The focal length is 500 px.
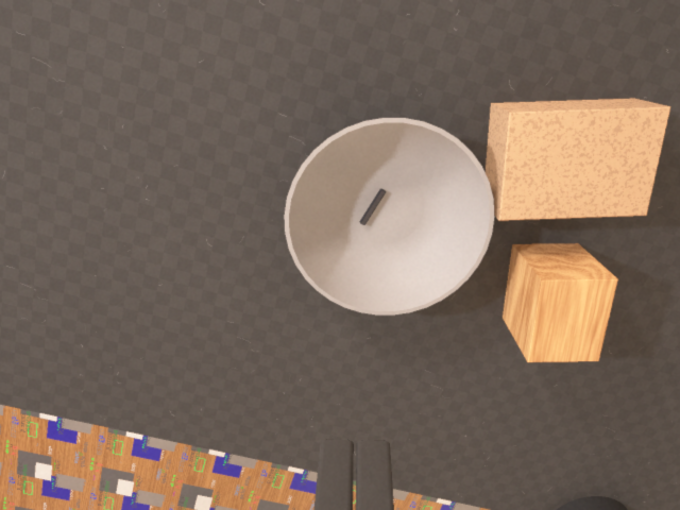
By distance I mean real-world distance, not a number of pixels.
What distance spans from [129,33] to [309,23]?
11.7 cm

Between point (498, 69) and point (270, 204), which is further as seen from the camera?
point (270, 204)

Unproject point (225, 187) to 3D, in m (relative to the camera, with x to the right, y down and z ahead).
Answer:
(-0.084, -0.050, 0.371)

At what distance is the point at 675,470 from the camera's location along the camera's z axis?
48.8 cm

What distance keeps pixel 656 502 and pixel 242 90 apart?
55.4 centimetres

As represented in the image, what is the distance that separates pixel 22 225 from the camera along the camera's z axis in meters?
0.38

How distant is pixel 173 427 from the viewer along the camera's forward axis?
46.4 cm

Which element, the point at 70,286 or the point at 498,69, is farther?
the point at 70,286

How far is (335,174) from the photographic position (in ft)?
1.17

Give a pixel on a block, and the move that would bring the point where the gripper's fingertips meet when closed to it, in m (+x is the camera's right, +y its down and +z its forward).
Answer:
(558,302), offset (0.145, -0.017, 0.224)

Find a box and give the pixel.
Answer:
(574, 157)

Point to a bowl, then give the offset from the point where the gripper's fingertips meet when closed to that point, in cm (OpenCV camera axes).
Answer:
(405,226), offset (4.6, -7.0, 26.5)

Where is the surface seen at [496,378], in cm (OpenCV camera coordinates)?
(13.8, 10.9, 44.2)

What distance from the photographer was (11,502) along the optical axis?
4.677ft

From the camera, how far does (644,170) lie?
32.1cm

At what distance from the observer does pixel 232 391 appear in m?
0.45

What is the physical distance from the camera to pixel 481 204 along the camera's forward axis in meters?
0.34

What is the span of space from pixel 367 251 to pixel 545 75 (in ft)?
0.57

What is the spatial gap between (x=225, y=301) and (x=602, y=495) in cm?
42.1
